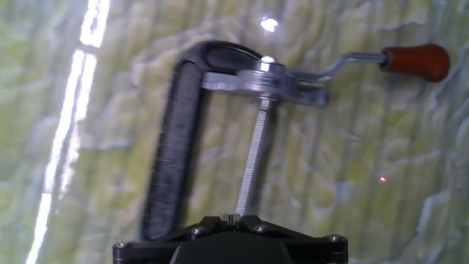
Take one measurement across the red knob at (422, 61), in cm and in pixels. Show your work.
Real span ≈ 7.3 cm
Endpoints: (387, 57), (449, 65)
Span in pixels = √((449 − 387)² + (65 − 57)²) = 63 px
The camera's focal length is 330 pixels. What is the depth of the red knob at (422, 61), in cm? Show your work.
Distance = focal length × real span / span in pixels = 330 × 7.3 / 63 = 38.2 cm
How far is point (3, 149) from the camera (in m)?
0.432
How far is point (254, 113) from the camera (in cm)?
42.6
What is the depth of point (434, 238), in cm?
41.2
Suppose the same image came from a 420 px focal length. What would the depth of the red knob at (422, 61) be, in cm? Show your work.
Distance = focal length × real span / span in pixels = 420 × 7.3 / 63 = 48.7 cm
